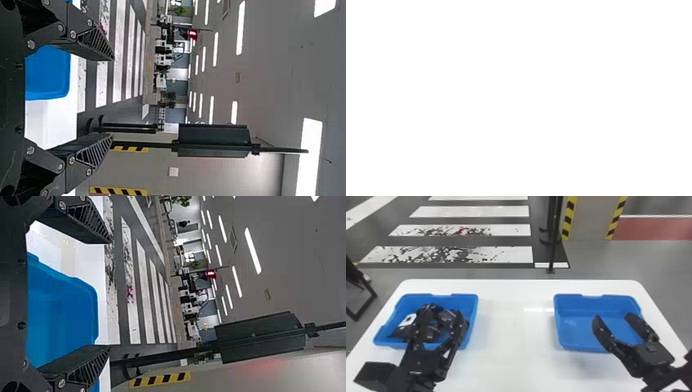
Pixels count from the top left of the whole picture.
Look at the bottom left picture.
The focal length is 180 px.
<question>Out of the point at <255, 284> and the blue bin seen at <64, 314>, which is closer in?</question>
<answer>The blue bin seen at <64, 314></answer>
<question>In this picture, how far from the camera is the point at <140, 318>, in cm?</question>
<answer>310.1 cm</answer>
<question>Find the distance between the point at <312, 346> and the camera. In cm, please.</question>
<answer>277.2 cm</answer>
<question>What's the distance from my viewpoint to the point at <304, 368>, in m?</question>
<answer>1.963 m</answer>
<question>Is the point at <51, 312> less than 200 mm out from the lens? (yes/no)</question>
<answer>No</answer>
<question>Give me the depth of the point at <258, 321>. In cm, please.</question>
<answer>157.5 cm</answer>
